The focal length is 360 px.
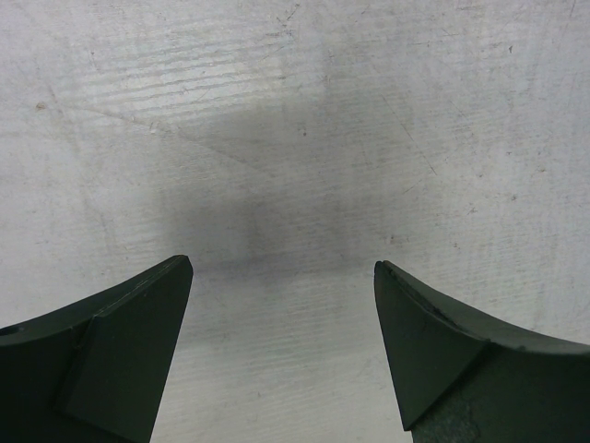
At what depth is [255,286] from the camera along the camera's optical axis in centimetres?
18.9

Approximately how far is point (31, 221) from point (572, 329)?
0.310m

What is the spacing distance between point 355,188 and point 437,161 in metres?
0.044

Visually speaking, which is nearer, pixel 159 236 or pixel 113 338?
pixel 113 338

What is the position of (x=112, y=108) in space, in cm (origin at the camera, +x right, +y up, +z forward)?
(-7.8, 5.1, 15.5)

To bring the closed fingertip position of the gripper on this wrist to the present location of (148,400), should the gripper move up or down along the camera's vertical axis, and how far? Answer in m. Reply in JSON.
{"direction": "down", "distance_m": 0.036}

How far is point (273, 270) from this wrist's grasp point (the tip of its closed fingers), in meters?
0.039

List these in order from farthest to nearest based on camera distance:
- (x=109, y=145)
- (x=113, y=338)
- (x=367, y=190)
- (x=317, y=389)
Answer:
(x=317, y=389) > (x=367, y=190) > (x=109, y=145) > (x=113, y=338)

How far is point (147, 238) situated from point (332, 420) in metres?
0.155

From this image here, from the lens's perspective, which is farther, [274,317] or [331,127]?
[274,317]

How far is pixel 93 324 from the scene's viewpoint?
0.263 ft

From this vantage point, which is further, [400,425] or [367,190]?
[400,425]

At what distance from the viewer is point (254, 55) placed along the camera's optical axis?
156 mm

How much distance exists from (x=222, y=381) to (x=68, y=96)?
0.161m

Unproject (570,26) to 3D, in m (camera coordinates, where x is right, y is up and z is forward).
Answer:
(0.131, 0.094, 0.170)

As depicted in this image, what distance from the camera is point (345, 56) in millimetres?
161

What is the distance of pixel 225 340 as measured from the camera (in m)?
0.196

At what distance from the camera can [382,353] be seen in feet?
0.696

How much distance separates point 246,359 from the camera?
0.201 m

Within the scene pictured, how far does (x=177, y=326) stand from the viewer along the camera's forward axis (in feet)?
0.443

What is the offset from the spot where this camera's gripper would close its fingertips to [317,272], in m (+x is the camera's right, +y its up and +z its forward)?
(0.018, -0.008, 0.042)

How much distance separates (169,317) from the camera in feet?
0.411

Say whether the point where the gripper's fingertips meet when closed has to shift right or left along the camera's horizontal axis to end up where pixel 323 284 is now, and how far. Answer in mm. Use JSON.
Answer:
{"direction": "right", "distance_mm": 21}

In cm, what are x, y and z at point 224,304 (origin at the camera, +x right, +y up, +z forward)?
(-3.6, -4.1, 19.0)

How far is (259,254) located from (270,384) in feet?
0.265

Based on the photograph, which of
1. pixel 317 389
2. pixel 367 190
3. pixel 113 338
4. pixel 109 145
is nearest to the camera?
pixel 113 338
